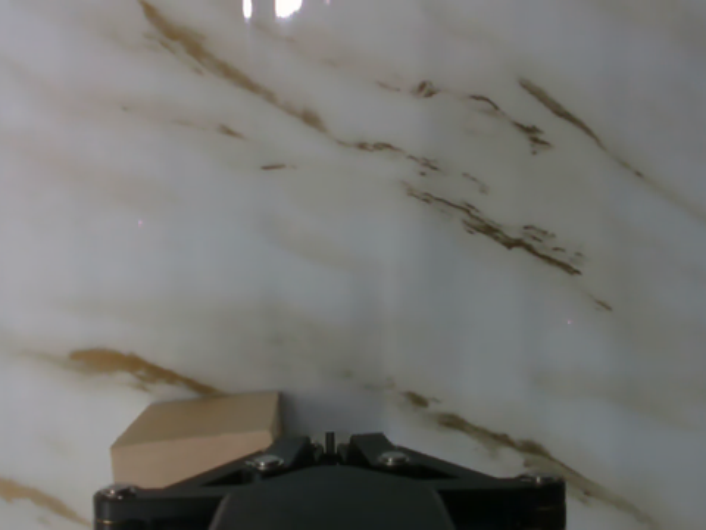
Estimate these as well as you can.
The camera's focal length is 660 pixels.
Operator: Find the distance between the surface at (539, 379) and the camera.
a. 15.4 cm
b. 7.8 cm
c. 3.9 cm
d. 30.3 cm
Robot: d
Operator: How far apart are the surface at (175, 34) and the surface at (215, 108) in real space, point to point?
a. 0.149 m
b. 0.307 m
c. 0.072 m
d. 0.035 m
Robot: d
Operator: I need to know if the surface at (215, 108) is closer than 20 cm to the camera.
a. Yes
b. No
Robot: b
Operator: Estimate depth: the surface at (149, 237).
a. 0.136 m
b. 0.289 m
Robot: b
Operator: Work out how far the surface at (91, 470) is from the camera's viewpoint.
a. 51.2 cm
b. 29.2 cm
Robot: b
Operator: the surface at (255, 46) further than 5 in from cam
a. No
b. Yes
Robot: b
